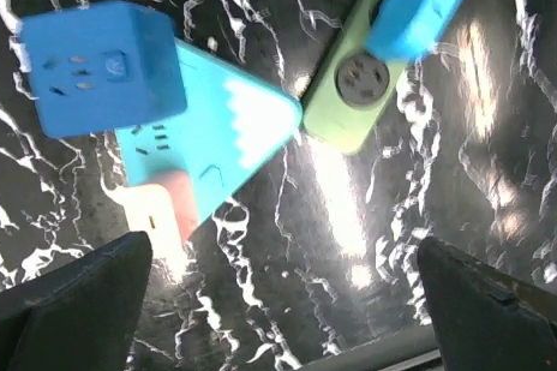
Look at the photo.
To swap the places of the blue cube socket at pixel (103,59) and the green power strip, which way in the image must the green power strip move, right or left?

left

After a quarter turn clockwise of the image, which of the blue cube socket or the green power strip lies closer to the left edge?

the green power strip

If the blue cube socket shifted slightly right in the frame, would the horizontal distance between the blue cube socket and the green power strip shrink?

yes

If you cropped rows off the top of the photo one at a time, which of the blue cube socket or the green power strip would disappear first?

the blue cube socket

